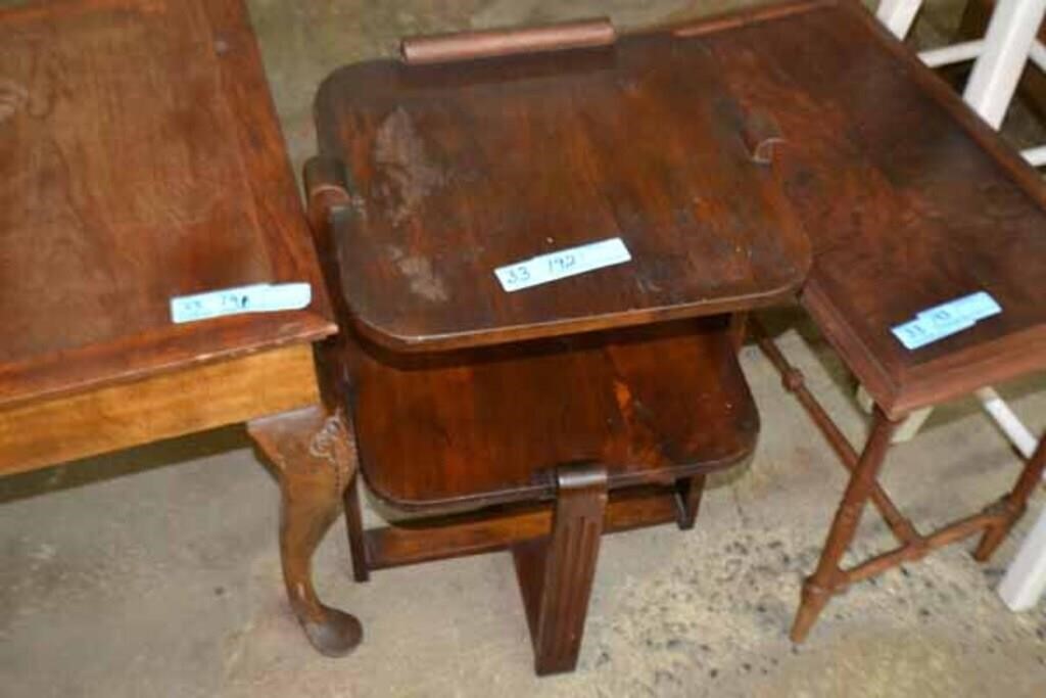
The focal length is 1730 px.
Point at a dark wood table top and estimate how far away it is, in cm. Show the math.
Pixel: (550, 191)
Opposite edges: (352, 191), (783, 200)
Size in the image = √((783 − 352)² + (200 − 191)²) = 431 px
Real size ≈ 41.0 cm
Depth = focal length × real size / size in the image = 1730 × 41.0 / 431 = 164.6 cm
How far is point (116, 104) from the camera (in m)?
1.693
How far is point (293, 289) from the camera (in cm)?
152.9
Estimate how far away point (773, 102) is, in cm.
189.0
